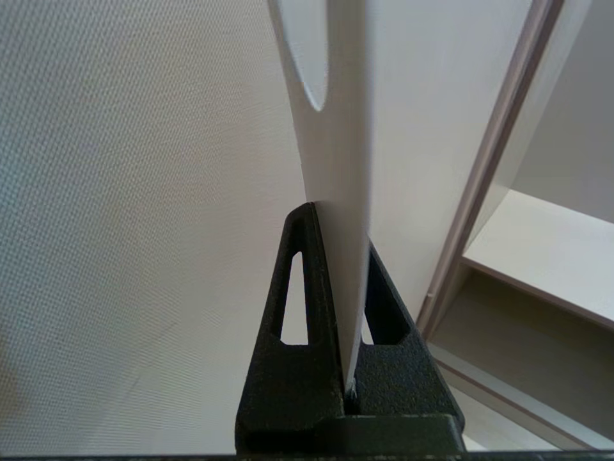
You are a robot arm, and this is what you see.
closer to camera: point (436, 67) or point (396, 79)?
Point (396, 79).

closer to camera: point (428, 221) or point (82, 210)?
Point (82, 210).

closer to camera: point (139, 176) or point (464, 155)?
Point (139, 176).

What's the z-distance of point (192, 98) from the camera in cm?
17.1 centimeters.

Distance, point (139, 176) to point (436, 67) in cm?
36.2 centimeters.

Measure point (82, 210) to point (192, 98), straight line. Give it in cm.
6.3 centimeters.

